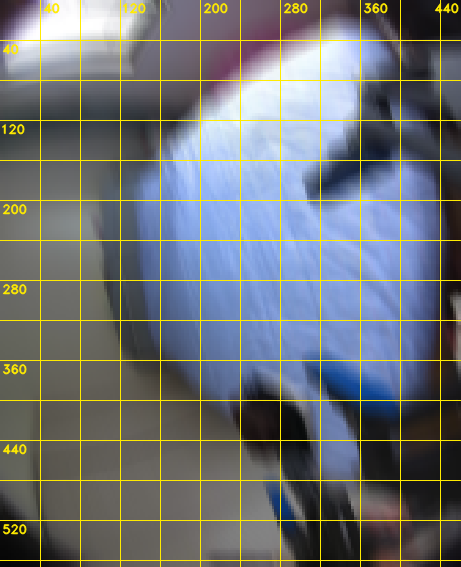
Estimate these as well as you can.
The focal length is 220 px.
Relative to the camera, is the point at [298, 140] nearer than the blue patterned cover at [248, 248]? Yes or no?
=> Yes
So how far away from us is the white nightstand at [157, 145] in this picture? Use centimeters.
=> 174.6 cm
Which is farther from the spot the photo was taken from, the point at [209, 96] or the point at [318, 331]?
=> The point at [209, 96]
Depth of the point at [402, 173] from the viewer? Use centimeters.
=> 37.2 cm
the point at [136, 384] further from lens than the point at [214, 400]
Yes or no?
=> Yes
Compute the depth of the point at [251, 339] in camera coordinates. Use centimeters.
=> 84.4 cm
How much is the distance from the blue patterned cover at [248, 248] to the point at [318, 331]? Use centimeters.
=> 37.0 cm
